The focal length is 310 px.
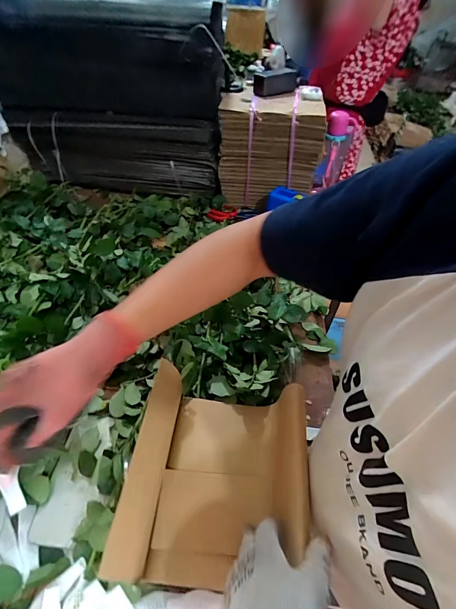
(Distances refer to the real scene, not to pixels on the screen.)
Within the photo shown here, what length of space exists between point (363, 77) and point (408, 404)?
5.304 ft

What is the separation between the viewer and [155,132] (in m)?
0.898

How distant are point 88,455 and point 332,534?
1.178 feet

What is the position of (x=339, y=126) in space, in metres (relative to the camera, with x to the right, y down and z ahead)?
(0.321, -0.510, 0.891)

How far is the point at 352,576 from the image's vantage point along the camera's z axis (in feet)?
0.876

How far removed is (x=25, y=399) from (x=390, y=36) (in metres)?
1.640

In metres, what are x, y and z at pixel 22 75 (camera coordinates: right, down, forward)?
(-0.600, -0.667, 0.908)

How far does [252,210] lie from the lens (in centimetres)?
103.9

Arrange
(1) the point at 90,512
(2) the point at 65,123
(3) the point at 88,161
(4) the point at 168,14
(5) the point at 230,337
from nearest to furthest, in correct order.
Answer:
(1) the point at 90,512 → (5) the point at 230,337 → (4) the point at 168,14 → (2) the point at 65,123 → (3) the point at 88,161

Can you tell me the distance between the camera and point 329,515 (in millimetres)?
300

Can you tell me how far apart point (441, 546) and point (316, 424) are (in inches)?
15.30

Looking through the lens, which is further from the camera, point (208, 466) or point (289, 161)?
point (289, 161)

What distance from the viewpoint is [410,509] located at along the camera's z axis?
20.1cm

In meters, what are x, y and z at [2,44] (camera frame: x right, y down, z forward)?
(-0.613, -0.706, 0.847)

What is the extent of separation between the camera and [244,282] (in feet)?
1.250

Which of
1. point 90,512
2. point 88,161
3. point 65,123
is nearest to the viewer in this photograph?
point 90,512

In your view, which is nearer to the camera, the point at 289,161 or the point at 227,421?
the point at 227,421

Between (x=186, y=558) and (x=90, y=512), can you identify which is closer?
(x=186, y=558)

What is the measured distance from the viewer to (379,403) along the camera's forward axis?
0.763 ft

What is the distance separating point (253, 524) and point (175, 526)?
3.63 inches

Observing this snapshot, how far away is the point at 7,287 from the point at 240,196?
700 millimetres

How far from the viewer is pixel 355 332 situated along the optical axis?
0.937 ft

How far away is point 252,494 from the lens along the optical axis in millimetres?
393
